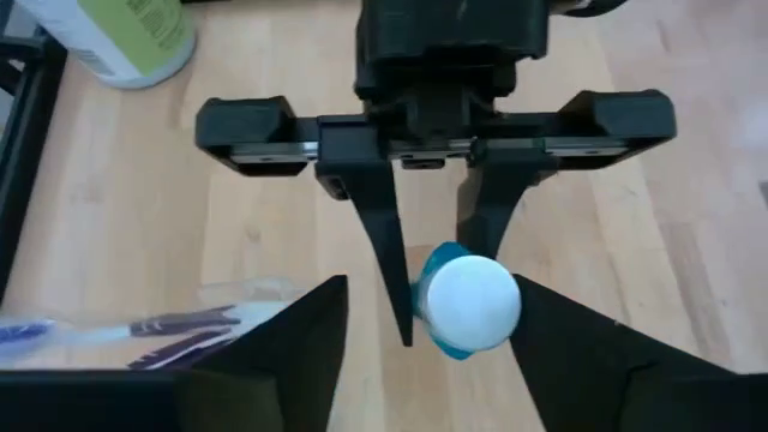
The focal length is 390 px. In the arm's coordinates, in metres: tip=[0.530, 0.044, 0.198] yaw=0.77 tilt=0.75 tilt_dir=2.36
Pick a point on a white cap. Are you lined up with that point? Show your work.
White cap: pixel (471, 300)
Where the gripper would land if lowered vertically: (423, 287)
Gap right in the image ≈ 0.010 m
Gap up in the image ≈ -0.007 m
Image right, in the arm's axes = (cos(yaw), sin(yaw)) = (cos(0.77), sin(0.77)) = (0.718, 0.696)
Image up, in the arm's axes = (-sin(yaw), cos(yaw)) = (-0.696, 0.718)
Move = gap right * image right + gap up * image up = 0.010 * (0.718, 0.696) + (-0.007) * (-0.696, 0.718) = (0.012, 0.002) m
New position = tip + move = (0.530, 0.044) + (0.012, 0.002) = (0.542, 0.046) m
Distance to move = sqrt(0.012^2 + 0.002^2) = 0.012 m
Lined up (within 0.02 m)? 0.012 < 0.02, so yes
